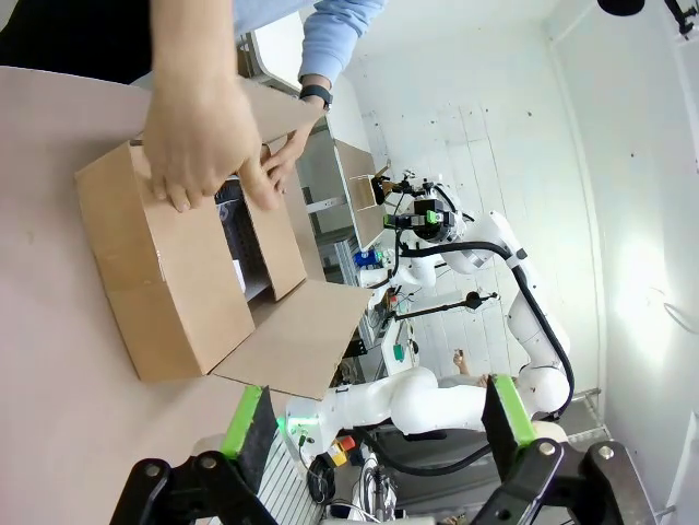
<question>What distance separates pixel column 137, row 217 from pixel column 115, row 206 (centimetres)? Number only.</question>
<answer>3.3</answer>
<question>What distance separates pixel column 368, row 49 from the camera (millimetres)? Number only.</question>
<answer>2767</answer>
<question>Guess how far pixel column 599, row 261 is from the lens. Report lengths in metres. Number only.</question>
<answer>3.003</answer>
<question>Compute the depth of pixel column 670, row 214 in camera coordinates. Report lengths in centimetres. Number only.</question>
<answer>175.4</answer>
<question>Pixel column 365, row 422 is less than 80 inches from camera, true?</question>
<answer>yes</answer>
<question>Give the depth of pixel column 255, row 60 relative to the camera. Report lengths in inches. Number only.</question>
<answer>37.5</answer>
